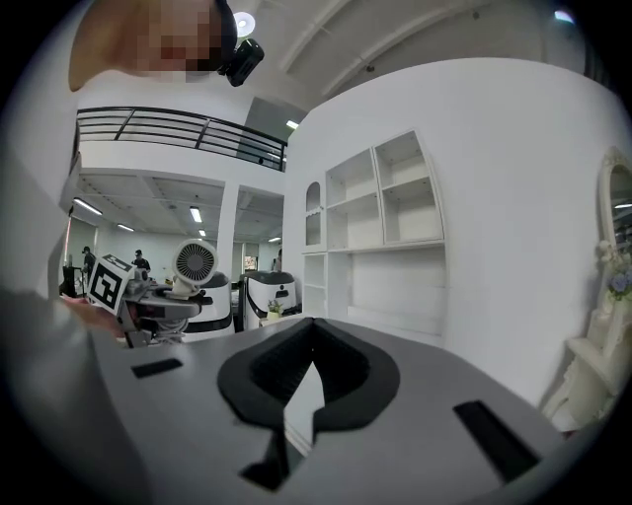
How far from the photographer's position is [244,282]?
1597 mm

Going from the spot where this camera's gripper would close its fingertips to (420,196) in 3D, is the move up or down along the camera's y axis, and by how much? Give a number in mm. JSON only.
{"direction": "up", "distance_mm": 373}

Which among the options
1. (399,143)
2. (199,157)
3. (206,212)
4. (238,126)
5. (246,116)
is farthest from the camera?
(206,212)

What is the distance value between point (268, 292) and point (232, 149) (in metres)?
2.46

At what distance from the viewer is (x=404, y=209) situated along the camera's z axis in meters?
0.87

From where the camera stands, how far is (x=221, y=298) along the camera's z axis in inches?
45.99

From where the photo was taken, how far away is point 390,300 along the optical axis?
36.90 inches

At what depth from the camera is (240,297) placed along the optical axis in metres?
1.62

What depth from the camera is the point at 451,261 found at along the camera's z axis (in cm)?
66.4

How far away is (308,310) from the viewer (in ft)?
3.90

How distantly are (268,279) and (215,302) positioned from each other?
563 millimetres

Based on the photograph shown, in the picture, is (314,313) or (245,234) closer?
(314,313)

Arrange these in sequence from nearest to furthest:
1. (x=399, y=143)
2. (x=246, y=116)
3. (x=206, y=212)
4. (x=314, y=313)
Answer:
(x=399, y=143)
(x=314, y=313)
(x=246, y=116)
(x=206, y=212)

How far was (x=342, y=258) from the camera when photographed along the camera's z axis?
112.6 cm

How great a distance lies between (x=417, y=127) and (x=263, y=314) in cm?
190.8

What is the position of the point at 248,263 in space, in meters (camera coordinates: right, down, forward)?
(-2.606, 0.592, 5.408)

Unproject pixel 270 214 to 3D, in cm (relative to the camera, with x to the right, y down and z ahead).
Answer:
(-121.9, -89.9, 378.4)

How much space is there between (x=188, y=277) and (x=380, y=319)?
3.527 ft

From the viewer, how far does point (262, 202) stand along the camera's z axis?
3.04 metres

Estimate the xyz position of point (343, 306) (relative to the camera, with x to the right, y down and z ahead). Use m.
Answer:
(0.208, 0.448, 1.098)

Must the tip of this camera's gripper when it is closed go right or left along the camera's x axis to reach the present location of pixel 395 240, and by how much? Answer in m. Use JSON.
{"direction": "right", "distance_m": 0.475}

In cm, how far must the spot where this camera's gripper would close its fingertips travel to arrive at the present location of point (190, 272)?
20.4

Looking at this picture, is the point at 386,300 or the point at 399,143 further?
the point at 386,300

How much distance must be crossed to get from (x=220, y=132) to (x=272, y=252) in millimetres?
4361

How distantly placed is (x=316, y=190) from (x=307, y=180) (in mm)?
842

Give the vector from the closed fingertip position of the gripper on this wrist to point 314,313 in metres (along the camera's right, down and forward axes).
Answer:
(-0.007, 0.481, 1.060)

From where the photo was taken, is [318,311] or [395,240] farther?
[318,311]
